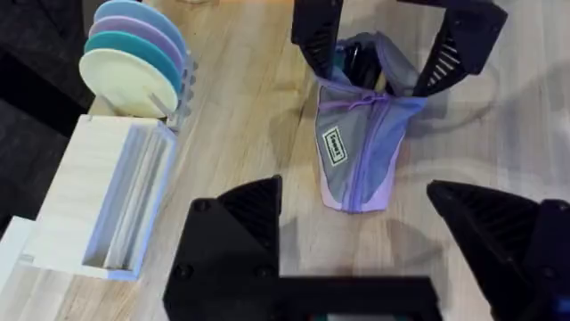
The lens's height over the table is 37 centimetres.
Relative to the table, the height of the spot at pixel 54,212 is 5 centimetres.
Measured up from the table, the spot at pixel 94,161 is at 5 centimetres.
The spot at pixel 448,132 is 0 centimetres above the table.
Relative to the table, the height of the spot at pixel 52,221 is 5 centimetres.
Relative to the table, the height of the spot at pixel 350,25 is 0 centimetres.
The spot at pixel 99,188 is 5 centimetres above the table.
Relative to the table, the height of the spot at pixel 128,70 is 10 centimetres.
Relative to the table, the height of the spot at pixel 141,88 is 7 centimetres.
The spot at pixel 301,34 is 12 centimetres above the table.
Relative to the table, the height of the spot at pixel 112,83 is 8 centimetres.
